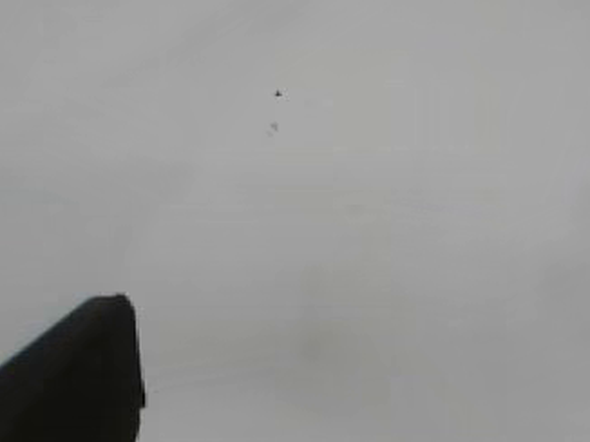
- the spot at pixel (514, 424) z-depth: 13.5 inches
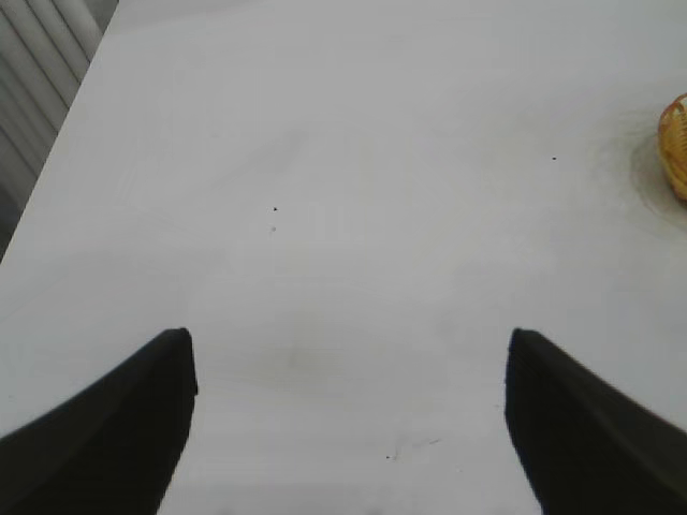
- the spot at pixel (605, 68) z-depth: 20.5 inches
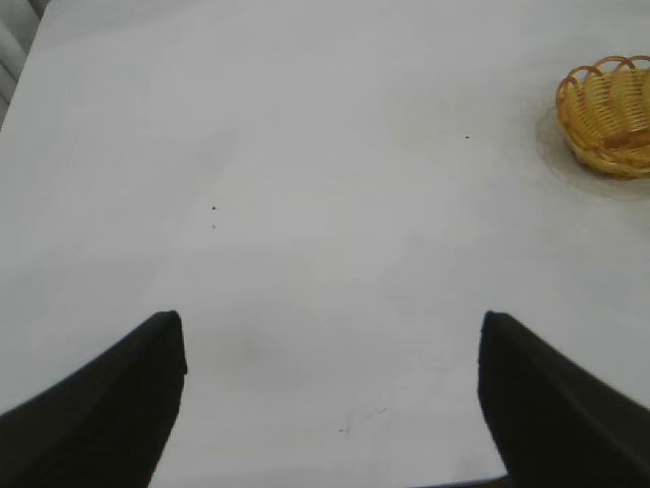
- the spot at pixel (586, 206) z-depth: 16.6 inches
